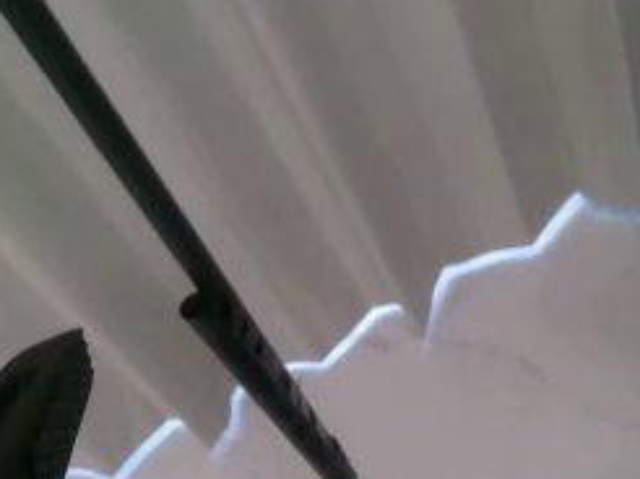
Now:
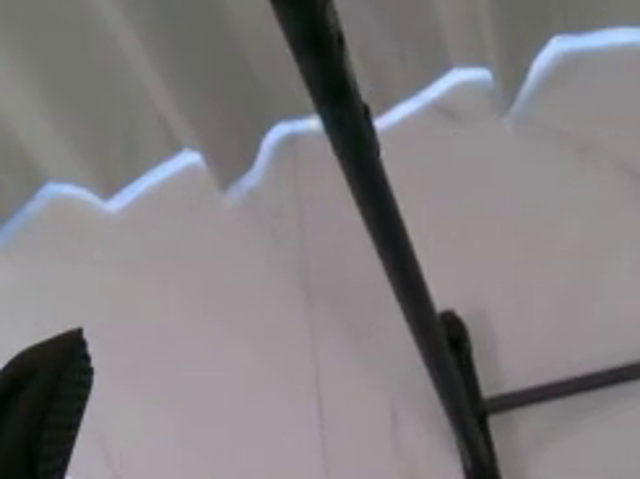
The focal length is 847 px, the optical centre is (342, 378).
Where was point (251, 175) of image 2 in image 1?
[230, 429]
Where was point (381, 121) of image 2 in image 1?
[323, 363]
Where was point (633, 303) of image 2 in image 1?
[558, 475]
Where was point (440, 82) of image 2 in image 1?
[364, 320]
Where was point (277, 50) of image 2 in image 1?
hidden
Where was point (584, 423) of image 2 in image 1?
out of view
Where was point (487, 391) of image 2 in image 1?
out of view
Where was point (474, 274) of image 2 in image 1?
out of view
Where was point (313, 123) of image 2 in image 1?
hidden
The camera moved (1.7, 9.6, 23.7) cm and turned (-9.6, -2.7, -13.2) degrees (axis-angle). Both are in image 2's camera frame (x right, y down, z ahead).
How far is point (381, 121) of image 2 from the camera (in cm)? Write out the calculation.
In image 1: (323, 363)
Lens distortion: small
Without the rotation = (323, 363) rotated by (9.6, 2.7, 13.2) degrees = (383, 221)
Shift in y = 221 − 121 = 100 px
Pixels from centre = 221 − 378 = -157 px
Depth = (focal length × move down − pixels from centre × move ahead) ÷ shift = (847 × 9.6 − (-157) × 23.7) ÷ 100 = (8131.2 − (-3720.9)) ÷ 100 = 11852.1 ÷ 100 = 118.5 cm
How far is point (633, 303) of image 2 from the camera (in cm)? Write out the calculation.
In image 1: (558, 475)
Lens distortion: small
Without the rotation = (558, 475) rotated by (9.6, 2.7, 13.2) degrees = (587, 386)
Shift in y = 386 − 303 = 83 px
Pixels from centre = 386 − 378 = 8 px
Depth = (focal length × move down − pixels from centre × move ahead) ÷ shift = (847 × 9.6 − 8 × 23.7) ÷ 83 = (8131.2 − 189.6) ÷ 83 = 7941.6 ÷ 83 = 95.7 cm
